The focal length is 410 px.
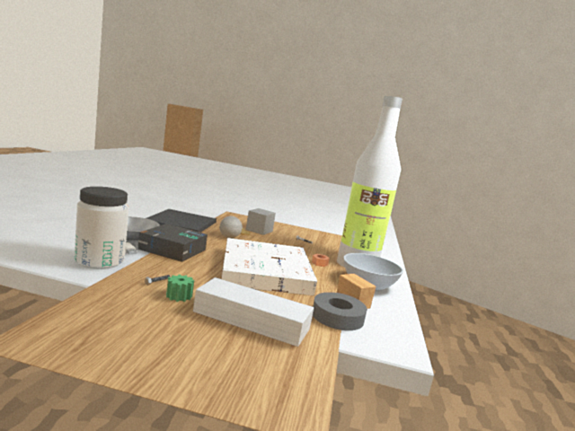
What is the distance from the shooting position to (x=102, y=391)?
1.360 meters

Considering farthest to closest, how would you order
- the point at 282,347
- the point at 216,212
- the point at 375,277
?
the point at 216,212
the point at 375,277
the point at 282,347

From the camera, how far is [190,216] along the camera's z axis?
853 millimetres

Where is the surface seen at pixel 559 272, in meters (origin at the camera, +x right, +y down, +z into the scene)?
(1.605, 0.337, 2.426)

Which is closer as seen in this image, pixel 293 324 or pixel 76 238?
pixel 293 324

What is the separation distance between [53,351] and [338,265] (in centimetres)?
47.6

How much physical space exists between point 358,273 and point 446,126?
7.847 feet

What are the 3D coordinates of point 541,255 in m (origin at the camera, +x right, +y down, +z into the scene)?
(1.526, 0.240, 2.471)

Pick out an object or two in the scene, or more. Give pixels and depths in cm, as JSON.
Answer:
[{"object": "box", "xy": [172, 241], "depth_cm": 62.5}, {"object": "block", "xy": [357, 288], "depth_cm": 55.9}, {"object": "gear", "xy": [180, 288], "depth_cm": 49.7}]

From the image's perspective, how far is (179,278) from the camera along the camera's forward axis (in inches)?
20.19

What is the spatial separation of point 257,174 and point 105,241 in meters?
1.187

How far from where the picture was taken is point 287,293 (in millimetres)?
580

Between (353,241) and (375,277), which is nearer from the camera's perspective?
(375,277)

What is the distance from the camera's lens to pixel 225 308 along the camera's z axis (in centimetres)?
46.6

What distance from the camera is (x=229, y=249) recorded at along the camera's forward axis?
2.133ft

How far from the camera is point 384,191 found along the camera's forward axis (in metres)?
0.689

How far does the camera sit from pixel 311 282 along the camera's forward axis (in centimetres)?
57.9

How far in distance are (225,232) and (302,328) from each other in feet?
1.173
